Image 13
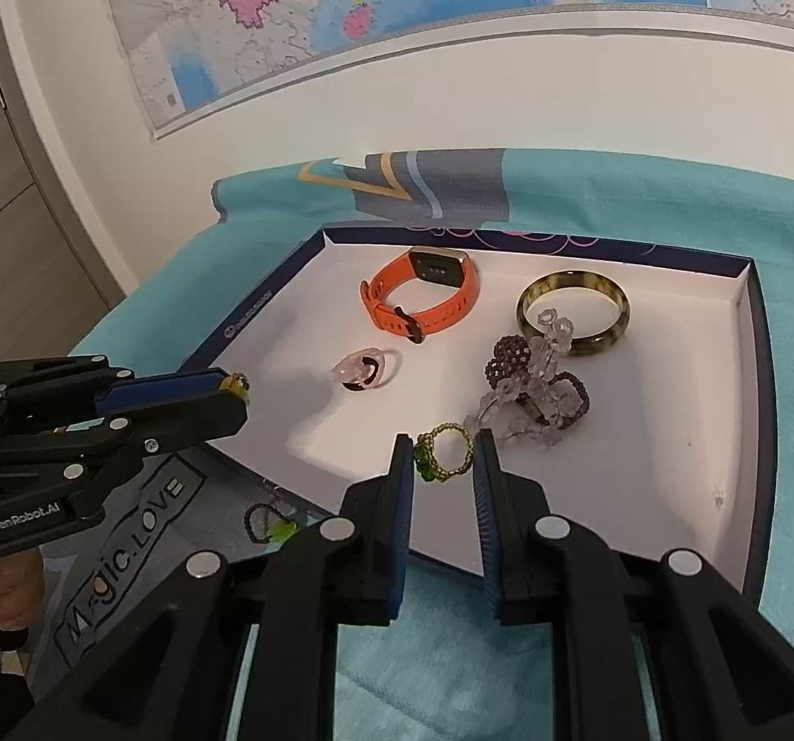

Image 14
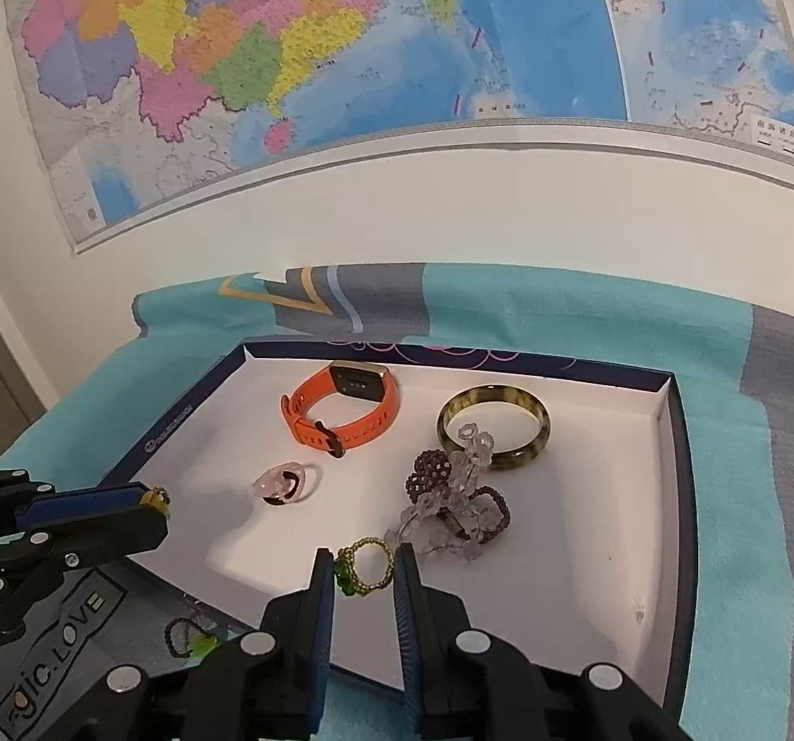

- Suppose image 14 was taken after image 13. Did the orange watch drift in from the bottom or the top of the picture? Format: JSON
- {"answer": "the top"}
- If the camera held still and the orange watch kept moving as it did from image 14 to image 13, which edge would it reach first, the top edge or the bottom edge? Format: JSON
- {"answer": "the top edge"}
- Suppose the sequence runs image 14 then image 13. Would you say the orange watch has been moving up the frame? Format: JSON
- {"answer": "yes"}
